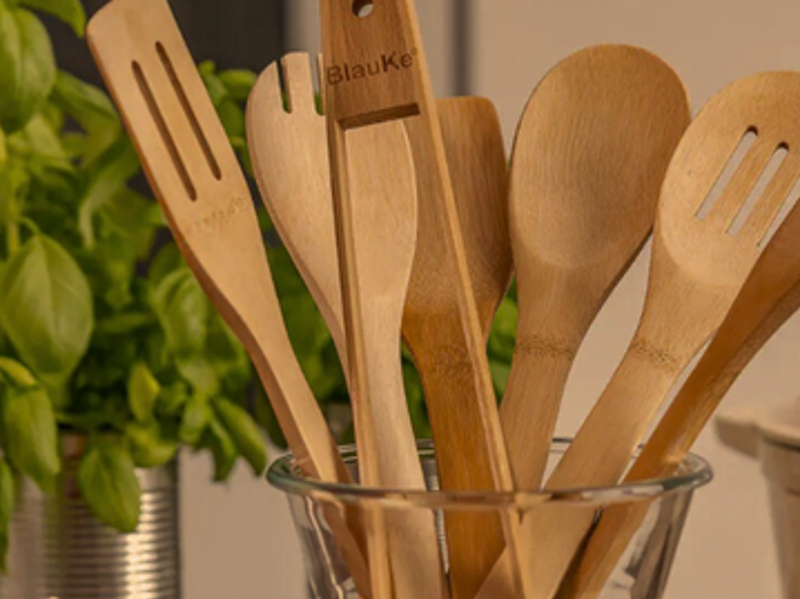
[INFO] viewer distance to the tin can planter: 1.27 m.
